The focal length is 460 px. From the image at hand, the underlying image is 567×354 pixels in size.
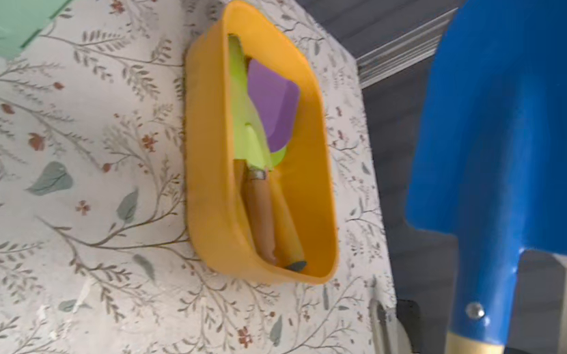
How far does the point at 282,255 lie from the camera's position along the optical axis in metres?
0.419

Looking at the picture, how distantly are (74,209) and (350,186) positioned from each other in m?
0.447

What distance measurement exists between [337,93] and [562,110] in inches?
23.17

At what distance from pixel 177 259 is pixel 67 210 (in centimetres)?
9.6

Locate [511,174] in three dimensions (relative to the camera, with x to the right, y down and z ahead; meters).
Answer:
(0.075, 0.000, 0.158)

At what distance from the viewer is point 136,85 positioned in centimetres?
38.1

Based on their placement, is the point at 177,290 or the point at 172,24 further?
the point at 172,24

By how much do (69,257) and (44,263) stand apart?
0.65 inches

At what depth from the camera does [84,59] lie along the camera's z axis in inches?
13.61

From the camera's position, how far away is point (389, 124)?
0.856m

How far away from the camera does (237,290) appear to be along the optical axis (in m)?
0.409

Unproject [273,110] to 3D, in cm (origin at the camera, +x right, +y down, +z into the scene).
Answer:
(-1.2, -6.4, 49.8)

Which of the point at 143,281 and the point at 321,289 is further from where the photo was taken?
the point at 321,289

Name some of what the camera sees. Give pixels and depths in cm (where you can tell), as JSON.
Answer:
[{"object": "lime blade", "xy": [243, 132]}, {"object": "purple blade", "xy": [272, 103], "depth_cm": 49.9}]

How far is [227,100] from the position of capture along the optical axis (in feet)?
1.212

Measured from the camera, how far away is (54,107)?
0.311 meters

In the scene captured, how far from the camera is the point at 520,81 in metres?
0.163

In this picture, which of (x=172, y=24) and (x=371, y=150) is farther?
(x=371, y=150)
